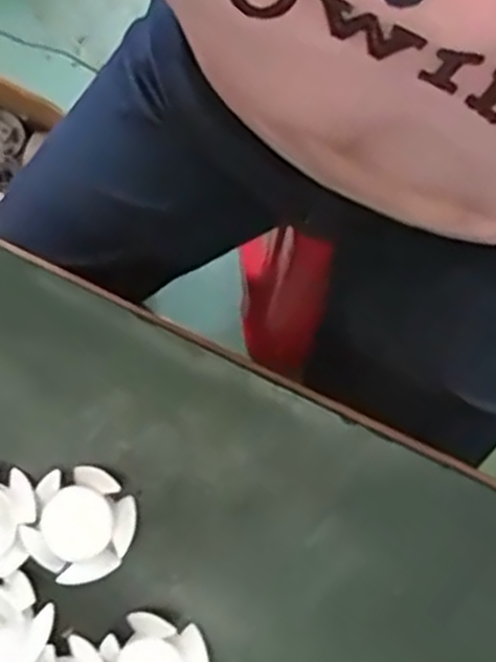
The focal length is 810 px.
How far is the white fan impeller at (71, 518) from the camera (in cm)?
30.6
